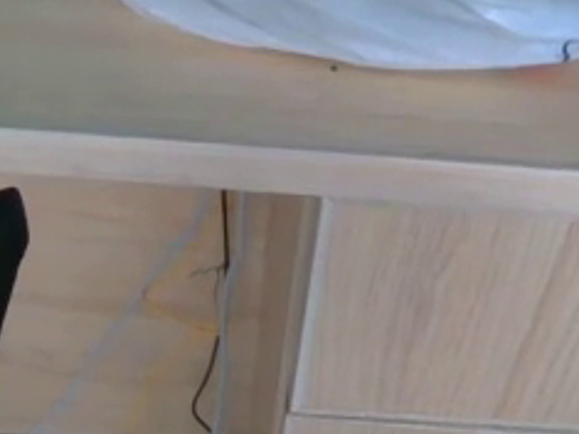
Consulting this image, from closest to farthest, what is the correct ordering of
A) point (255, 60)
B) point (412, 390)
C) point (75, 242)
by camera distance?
point (255, 60), point (412, 390), point (75, 242)

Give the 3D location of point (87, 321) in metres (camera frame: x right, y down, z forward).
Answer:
(-0.255, 0.134, 1.009)

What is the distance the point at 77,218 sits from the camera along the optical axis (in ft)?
2.94

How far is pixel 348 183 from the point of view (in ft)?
0.91

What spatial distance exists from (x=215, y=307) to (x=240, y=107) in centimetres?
71.5

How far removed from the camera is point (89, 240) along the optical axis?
0.92 meters

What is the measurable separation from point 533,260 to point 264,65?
12.6 cm

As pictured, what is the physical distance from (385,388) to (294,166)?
0.13 metres

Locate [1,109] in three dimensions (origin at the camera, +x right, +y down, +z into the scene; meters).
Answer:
(-0.099, -0.036, 0.276)

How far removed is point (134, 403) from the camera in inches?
44.10

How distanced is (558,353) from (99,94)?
0.21 m

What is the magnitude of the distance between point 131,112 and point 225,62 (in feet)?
0.16

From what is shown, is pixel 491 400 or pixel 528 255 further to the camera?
pixel 491 400

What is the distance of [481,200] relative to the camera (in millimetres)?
281

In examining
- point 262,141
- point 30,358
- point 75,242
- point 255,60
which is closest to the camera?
point 262,141

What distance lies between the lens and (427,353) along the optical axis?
0.34 meters

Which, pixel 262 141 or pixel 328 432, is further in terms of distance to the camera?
pixel 328 432

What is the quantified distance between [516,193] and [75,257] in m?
0.74

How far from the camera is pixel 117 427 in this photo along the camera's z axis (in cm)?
116.5

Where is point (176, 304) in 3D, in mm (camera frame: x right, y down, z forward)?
(-139, 109, 982)

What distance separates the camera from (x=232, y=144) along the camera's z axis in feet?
0.89

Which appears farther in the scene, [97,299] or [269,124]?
[97,299]

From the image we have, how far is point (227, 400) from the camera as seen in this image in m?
1.11
